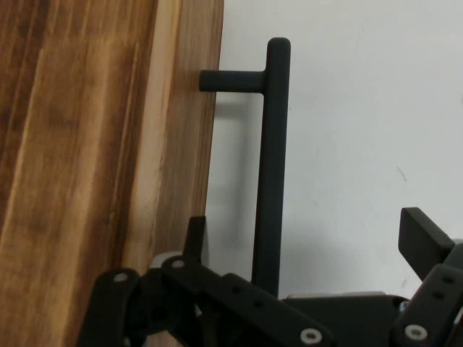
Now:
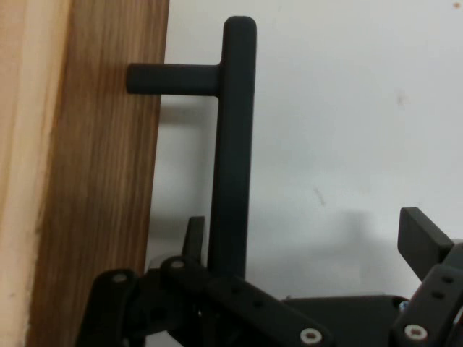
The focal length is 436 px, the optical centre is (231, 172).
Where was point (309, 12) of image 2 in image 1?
[390, 35]
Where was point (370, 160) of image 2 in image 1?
[440, 149]
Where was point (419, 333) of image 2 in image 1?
on the gripper
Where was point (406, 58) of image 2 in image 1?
out of view
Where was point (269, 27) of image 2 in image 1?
[357, 46]
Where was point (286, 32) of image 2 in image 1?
[371, 50]
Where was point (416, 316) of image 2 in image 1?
on the gripper
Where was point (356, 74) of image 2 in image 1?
[428, 82]
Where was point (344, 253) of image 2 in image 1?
hidden
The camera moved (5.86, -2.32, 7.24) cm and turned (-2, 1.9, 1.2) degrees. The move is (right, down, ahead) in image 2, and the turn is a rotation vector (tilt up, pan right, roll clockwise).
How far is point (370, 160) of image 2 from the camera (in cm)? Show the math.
Same point in image 1: (440, 149)
Lens distortion: small
Without the rotation = (440, 149) rotated by (2, -1.9, -1.2) degrees = (422, 130)
Disparity in x = 422 - 370 = 52 px
Pixels from centre = 422 - 231 = 191 px
Depth = (focal length × move right - pixels from centre × move ahead) / disparity = (436 × 5.86 - 191 × 7.24) / 52 = (2554.96 - 1382.84) / 52 = 1172.12 / 52 = 22.5 cm
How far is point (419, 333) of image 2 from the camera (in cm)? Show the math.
Same point in image 1: it moves with the camera, so can't triangulate
Depth ≈ 9.3 cm
